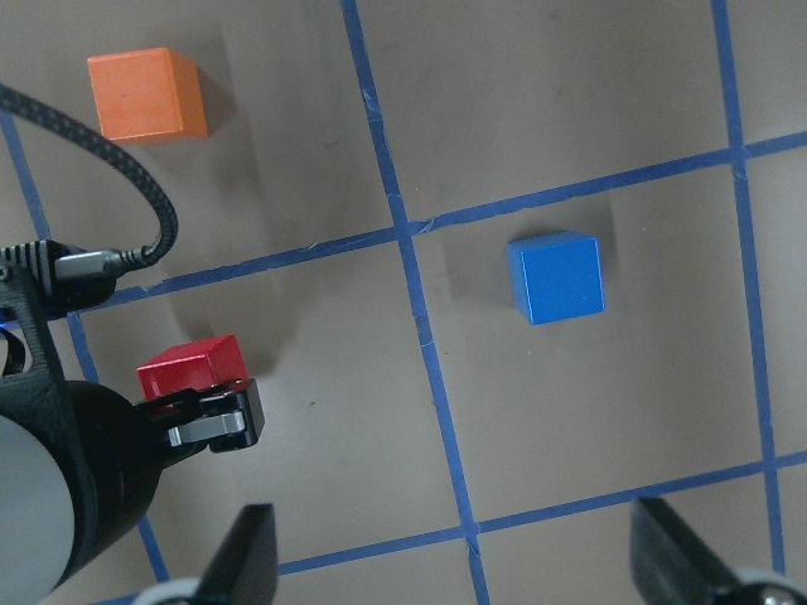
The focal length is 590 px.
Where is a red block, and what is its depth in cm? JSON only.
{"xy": [203, 364], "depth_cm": 36.1}
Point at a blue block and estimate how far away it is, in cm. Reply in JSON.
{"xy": [556, 274], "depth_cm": 36.7}
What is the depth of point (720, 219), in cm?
41.2
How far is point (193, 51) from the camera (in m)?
0.387
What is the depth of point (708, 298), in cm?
42.3
